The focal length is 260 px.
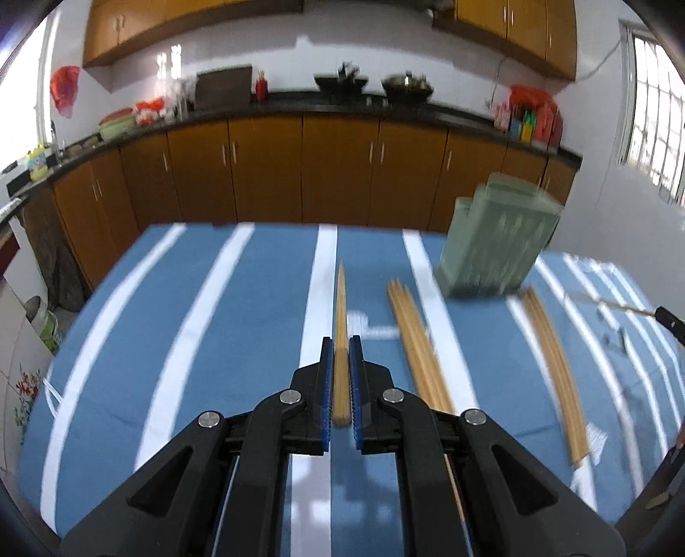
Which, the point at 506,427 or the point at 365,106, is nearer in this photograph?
the point at 506,427

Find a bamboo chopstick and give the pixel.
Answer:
(341, 309)

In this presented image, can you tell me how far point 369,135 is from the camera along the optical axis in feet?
3.94

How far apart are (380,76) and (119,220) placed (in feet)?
6.36

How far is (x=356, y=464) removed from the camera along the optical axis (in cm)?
16.3

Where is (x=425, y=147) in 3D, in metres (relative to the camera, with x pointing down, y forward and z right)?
(-0.701, 1.244, 0.450)

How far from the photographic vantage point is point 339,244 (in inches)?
15.20

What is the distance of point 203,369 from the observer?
0.697 feet

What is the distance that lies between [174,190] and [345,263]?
1.43 meters

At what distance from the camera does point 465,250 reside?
266 mm

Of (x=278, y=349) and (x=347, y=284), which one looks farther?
(x=347, y=284)

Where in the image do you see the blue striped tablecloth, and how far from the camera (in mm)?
[214, 326], 253 mm

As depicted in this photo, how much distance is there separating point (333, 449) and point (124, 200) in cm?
178.4

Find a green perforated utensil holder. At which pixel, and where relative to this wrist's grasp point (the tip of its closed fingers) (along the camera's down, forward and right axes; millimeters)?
(497,244), offset (-72, 127, 175)

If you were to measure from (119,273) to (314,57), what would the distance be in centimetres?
178.5

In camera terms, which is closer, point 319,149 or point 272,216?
point 319,149

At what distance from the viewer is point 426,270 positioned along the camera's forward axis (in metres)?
0.35

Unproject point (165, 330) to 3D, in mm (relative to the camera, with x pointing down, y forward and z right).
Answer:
(57, 238, -192)

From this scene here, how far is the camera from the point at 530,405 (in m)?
0.20

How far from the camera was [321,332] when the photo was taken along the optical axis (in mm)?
262
